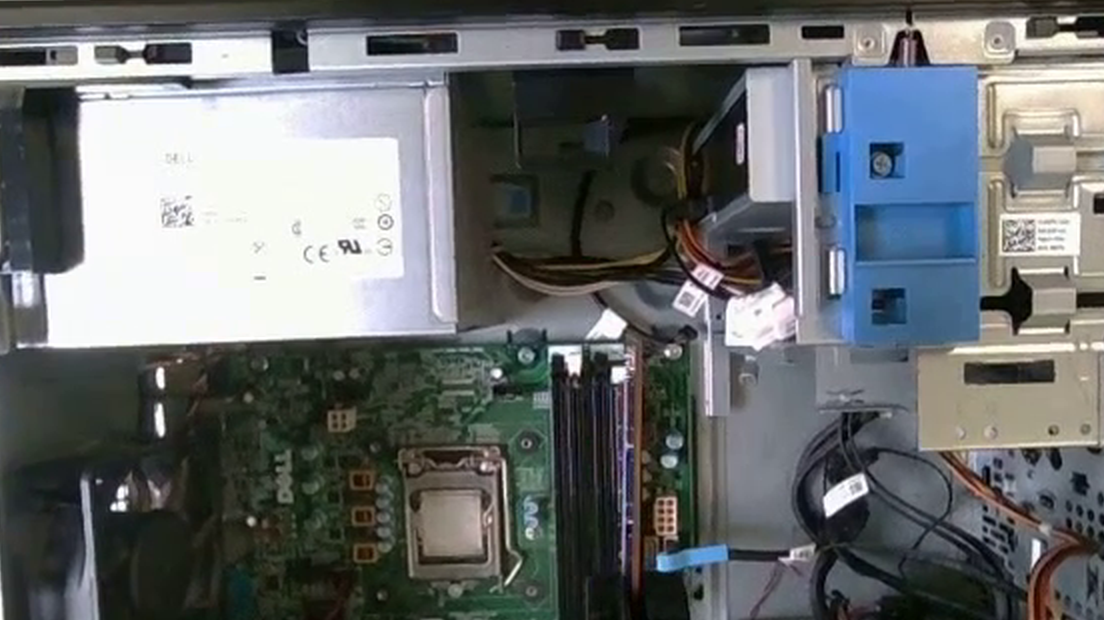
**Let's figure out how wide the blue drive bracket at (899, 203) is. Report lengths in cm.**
Close to 4.5 centimeters.

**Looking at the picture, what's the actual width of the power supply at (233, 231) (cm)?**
I'd say 7.6 centimeters.

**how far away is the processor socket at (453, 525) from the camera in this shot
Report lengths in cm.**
Depth: 39.0 centimeters.

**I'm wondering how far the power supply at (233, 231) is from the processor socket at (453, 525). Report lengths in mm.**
The distance is about 195 millimeters.

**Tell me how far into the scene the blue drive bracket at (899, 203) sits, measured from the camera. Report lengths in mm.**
Looks like 233 millimeters.

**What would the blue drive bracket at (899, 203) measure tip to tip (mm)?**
close to 81 millimeters

